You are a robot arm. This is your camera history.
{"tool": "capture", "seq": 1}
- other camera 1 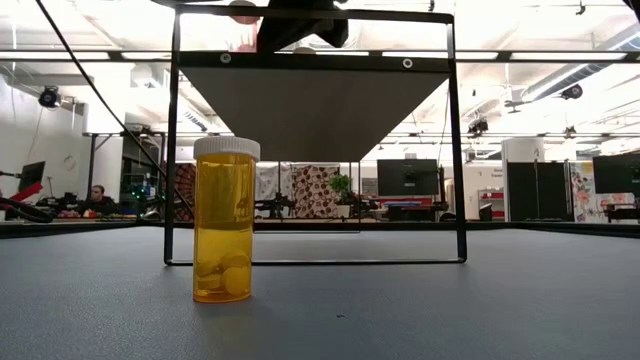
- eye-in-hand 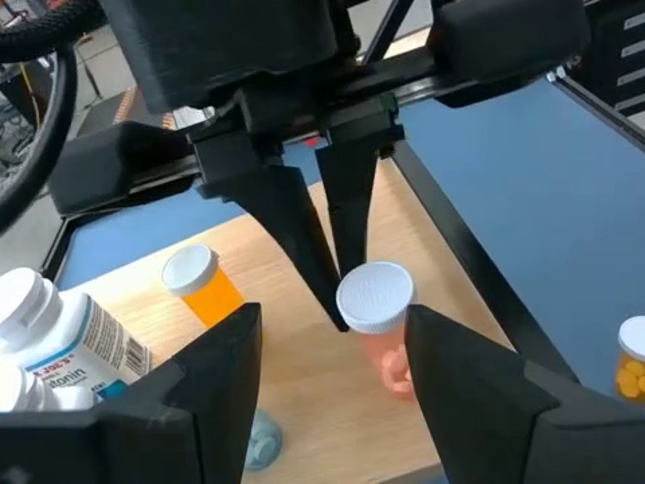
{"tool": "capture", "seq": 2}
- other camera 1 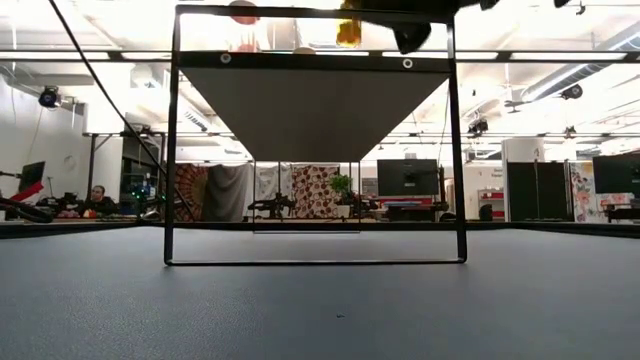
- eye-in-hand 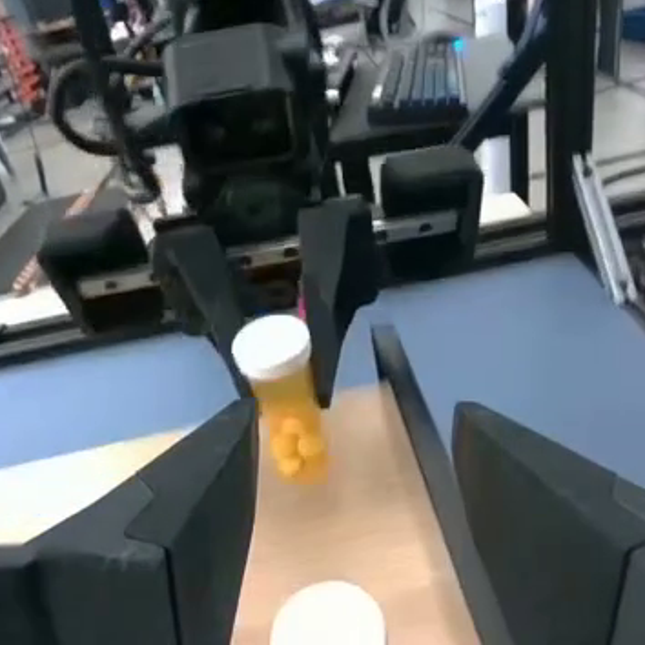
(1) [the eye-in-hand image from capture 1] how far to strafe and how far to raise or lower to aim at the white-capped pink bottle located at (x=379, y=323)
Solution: 1.6 centimetres to the right, 1.4 centimetres down
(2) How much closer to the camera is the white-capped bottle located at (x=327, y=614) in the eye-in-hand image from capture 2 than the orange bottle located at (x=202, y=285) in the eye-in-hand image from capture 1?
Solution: 5.5 centimetres
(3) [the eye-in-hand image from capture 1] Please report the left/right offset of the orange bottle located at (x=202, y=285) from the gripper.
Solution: 5.2 centimetres to the left
